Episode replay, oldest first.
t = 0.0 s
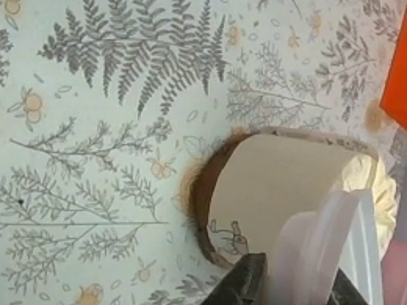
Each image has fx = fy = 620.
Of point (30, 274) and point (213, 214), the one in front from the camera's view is point (30, 274).
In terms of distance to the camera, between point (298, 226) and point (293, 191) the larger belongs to point (293, 191).
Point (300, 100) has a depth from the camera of 0.560 meters.
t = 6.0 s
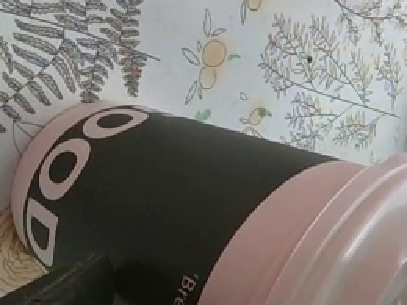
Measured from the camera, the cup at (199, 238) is 0.137 meters away.
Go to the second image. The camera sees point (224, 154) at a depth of 0.159 meters.
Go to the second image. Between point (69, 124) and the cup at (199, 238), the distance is 0.078 meters.
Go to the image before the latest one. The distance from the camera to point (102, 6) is 0.395 meters.
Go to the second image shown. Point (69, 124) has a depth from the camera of 0.198 meters.
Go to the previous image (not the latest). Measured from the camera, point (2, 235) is 0.364 meters away.
